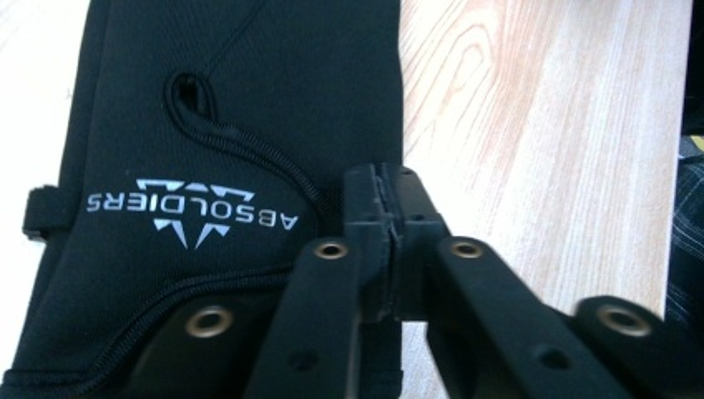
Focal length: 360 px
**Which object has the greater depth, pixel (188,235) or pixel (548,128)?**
I'd go with pixel (548,128).

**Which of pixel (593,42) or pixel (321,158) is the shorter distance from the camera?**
Pixel (321,158) is closer to the camera.

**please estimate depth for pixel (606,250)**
15.0 cm.

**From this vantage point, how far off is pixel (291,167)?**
10.7 cm from the camera.

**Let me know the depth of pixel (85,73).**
10.7 cm from the camera.

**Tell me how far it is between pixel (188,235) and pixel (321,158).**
About 4.5 cm apart.

